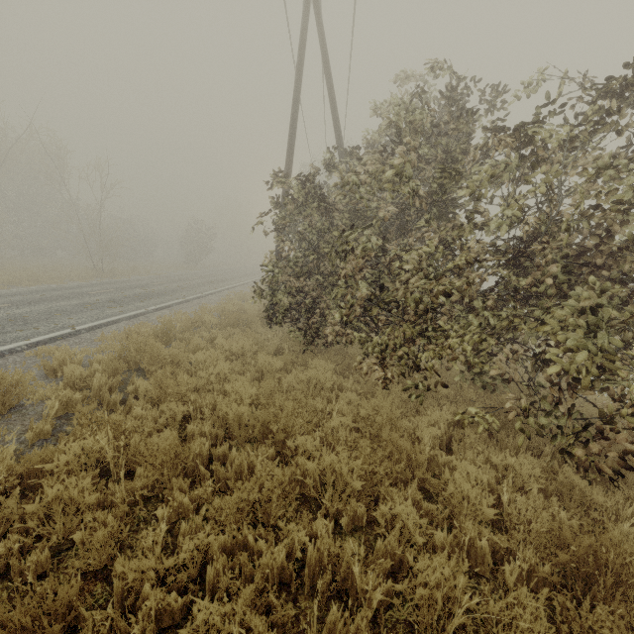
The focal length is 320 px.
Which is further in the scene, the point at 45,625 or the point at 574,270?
the point at 574,270

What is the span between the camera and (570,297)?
12.9 ft

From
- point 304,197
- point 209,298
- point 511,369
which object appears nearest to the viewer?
point 511,369

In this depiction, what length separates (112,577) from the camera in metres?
2.61

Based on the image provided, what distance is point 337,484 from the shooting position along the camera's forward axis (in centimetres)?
353

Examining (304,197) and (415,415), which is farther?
(304,197)

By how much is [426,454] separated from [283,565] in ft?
7.61

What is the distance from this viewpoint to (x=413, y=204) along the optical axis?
5.84 meters

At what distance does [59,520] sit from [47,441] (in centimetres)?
164

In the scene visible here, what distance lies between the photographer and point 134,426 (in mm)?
4453

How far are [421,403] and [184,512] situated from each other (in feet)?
10.2

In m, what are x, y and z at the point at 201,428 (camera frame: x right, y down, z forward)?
(-1.65, 1.59, 4.54)

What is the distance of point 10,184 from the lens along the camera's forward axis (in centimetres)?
2858

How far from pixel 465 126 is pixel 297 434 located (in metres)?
5.52

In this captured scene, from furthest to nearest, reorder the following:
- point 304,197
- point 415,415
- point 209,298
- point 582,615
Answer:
point 209,298 → point 304,197 → point 415,415 → point 582,615

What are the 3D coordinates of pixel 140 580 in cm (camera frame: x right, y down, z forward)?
(-134, 199, 240)

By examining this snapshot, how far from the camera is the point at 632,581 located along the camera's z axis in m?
2.44

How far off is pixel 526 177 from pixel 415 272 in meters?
1.84

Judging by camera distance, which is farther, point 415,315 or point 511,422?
point 511,422

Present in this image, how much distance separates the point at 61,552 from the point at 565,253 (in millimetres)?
6413

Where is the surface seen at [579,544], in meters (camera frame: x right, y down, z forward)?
(2.16, 1.88, 2.62)

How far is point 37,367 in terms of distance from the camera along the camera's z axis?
6281 millimetres

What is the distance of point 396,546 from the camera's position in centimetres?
284
